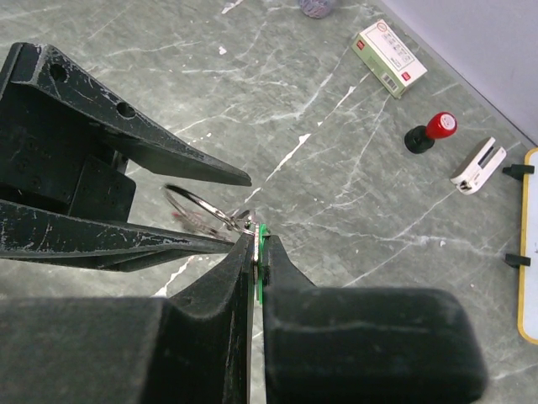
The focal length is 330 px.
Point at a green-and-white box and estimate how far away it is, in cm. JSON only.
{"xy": [383, 52], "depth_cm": 50.4}
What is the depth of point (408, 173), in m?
0.510
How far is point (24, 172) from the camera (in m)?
0.146
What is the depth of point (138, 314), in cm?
3.6
